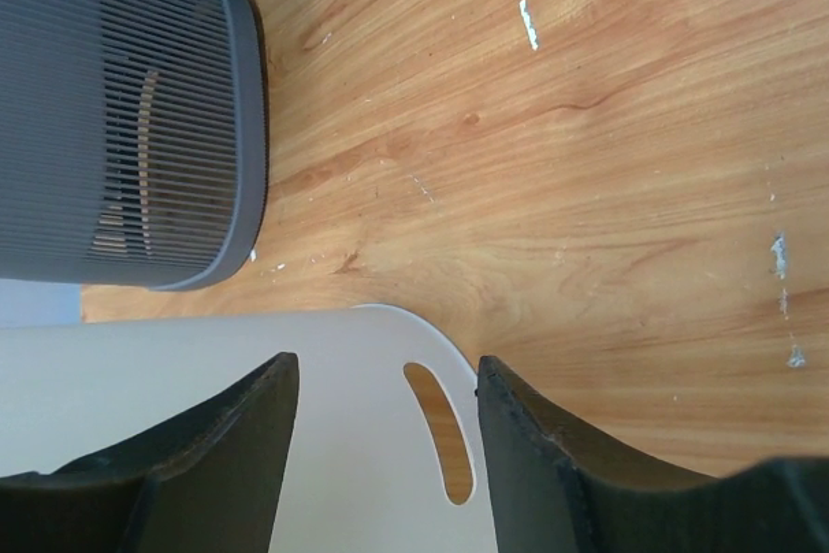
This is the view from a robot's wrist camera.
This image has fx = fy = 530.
<question>quick check: the large slatted container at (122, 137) left or right of the tool tip
a. left
b. right</question>
<answer>a</answer>
<question>tcp to the large slatted container along the approach axis, how far
a. 20 cm
b. 11 cm</question>
<answer>a</answer>
